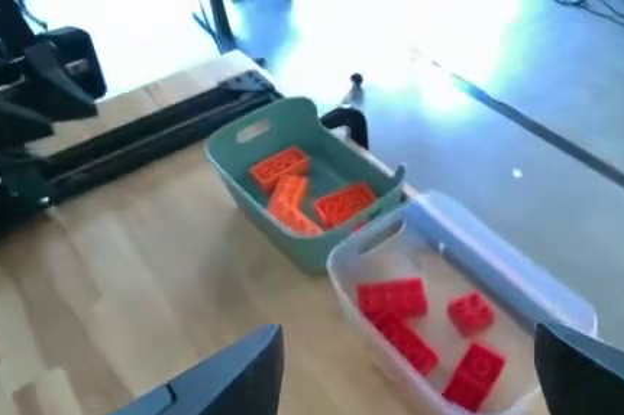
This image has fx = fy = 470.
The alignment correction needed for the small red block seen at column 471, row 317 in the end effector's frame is 8.1 centimeters right and 14.4 centimeters down.
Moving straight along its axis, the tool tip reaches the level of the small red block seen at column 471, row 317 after 29.2 centimeters.
